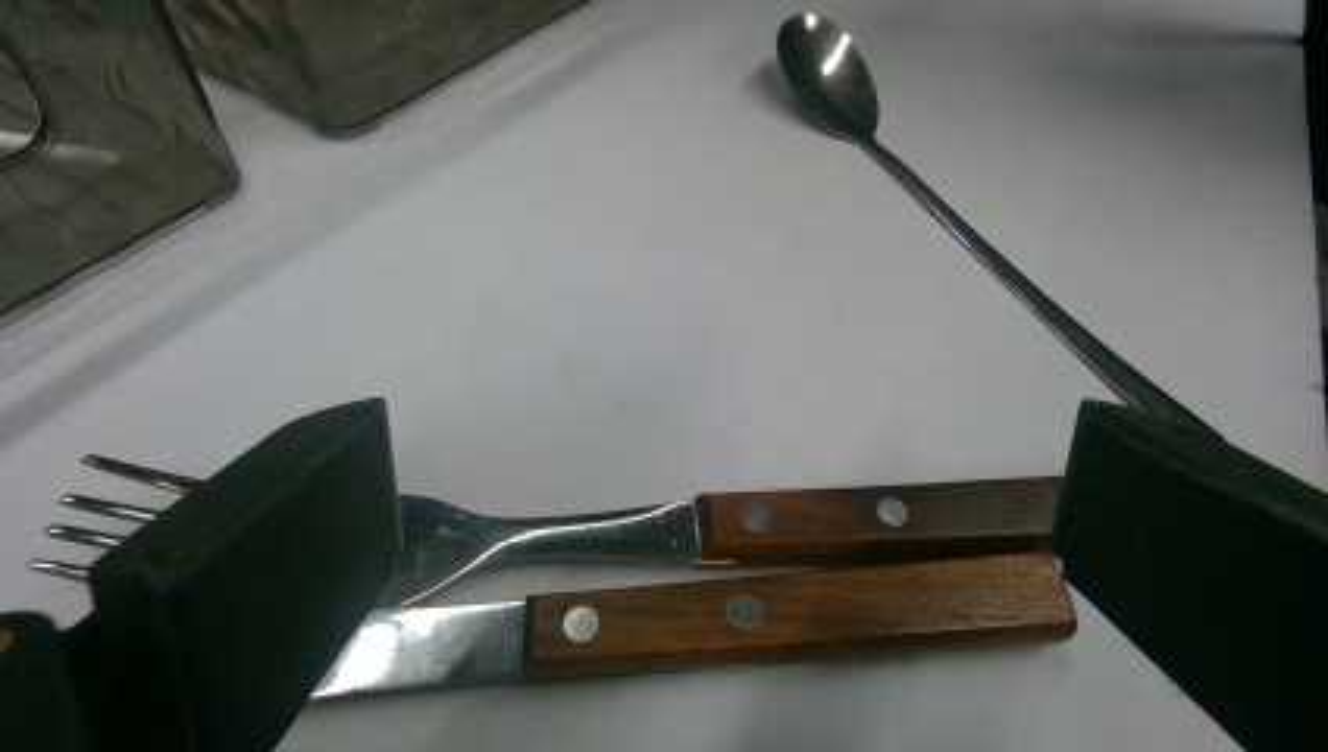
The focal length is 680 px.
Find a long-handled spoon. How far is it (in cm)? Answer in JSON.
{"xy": [822, 64], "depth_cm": 22.5}
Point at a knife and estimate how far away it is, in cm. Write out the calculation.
Pixel: (988, 600)
Edges: (689, 585), (696, 669)
Apparent size = √((696 − 689)² + (669 − 585)²) = 84 px
Physical size ≈ 1.4 cm
Distance from the camera = focal length × physical size / apparent size = 680 × 1.4 / 84 = 11.3 cm
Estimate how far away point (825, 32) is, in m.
0.229
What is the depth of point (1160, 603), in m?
0.071
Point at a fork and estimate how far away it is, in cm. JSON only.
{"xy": [837, 524], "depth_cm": 12.7}
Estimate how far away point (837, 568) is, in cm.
12.1
